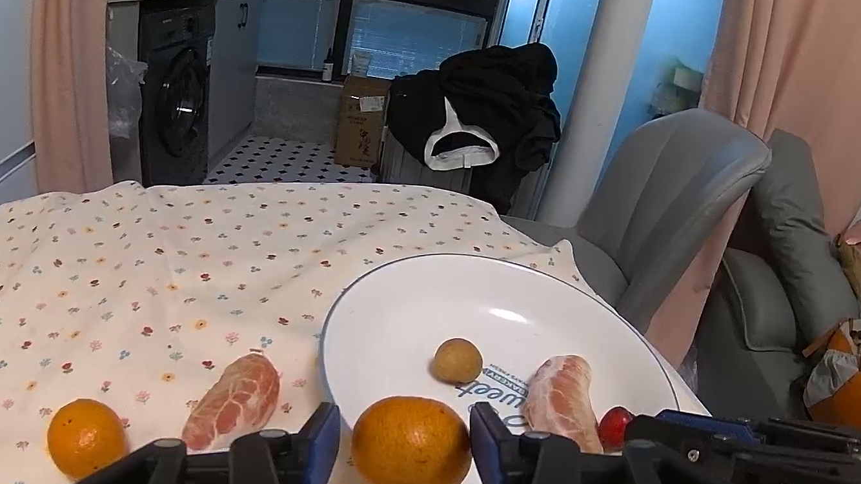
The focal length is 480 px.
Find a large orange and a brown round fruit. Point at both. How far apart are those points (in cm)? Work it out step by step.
Large orange: pixel (410, 446), depth ≈ 13.5 cm
Brown round fruit: pixel (456, 362), depth ≈ 27.0 cm
Difference across the image ≈ 2.8 cm
Depth difference = 27.0 - 13.5 = 13.5 cm
Straight-line distance = √(difference across the image² + depth difference²) = √(2.8² + 13.5²) = 13.8 cm
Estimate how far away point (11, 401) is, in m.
0.198
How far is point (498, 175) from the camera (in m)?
1.146
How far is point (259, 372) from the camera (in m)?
0.236
